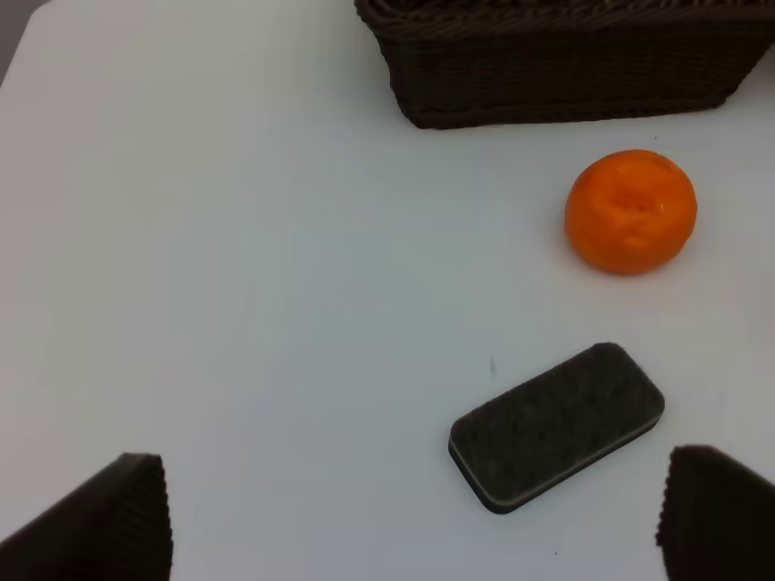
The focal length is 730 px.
If you pan a magnifier downward starting at the photo's top edge, which of the dark eraser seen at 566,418 or the orange seen at 631,208 does it pass over first?
Answer: the orange
With the picture turned half a revolution, where would the gripper lie relative to the dark eraser, right or left?
Answer: right
